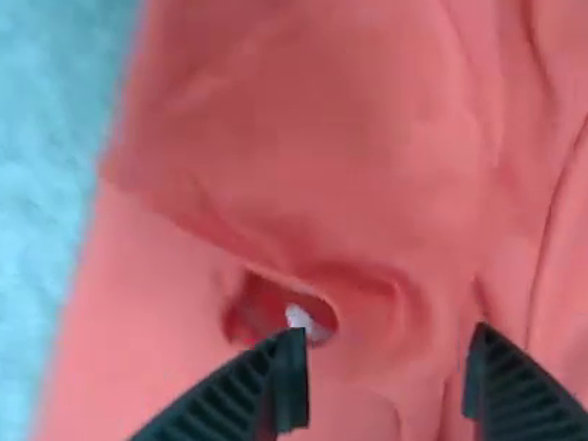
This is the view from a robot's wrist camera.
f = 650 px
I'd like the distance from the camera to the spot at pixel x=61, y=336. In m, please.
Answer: 0.21m.
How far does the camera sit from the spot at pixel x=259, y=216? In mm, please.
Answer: 182mm.
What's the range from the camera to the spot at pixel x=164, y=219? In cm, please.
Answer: 19cm.
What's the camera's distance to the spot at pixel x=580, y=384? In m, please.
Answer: 0.19m.
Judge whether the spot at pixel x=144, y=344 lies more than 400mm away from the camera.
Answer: No.
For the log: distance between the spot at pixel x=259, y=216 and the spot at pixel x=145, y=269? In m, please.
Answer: 0.04m.
